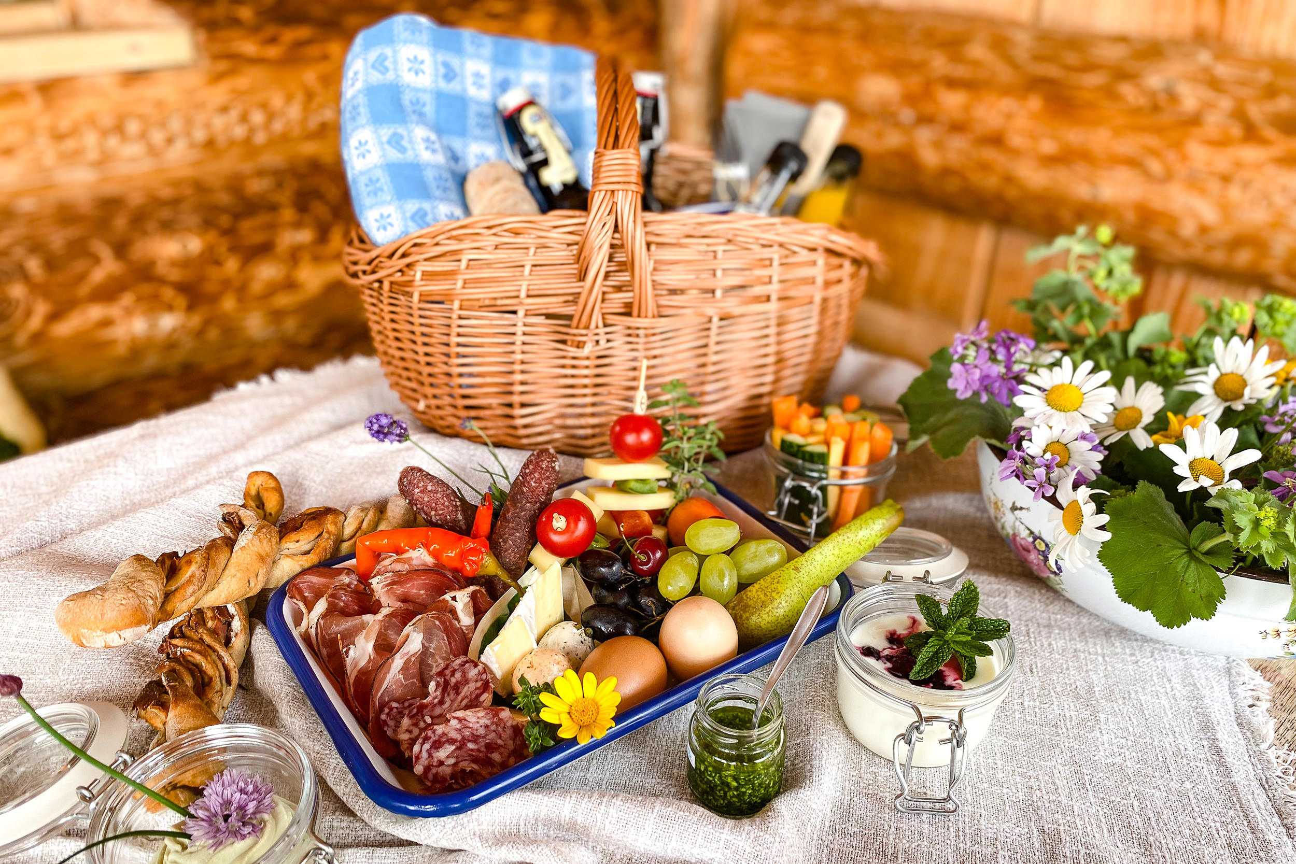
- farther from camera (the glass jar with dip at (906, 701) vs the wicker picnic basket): the wicker picnic basket
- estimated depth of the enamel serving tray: 0.531 m
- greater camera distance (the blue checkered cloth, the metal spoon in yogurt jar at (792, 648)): the blue checkered cloth
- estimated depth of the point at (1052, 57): 1.130 m
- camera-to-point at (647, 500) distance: 0.693 m
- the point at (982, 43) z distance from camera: 1.198 m
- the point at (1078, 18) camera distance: 1.147 m
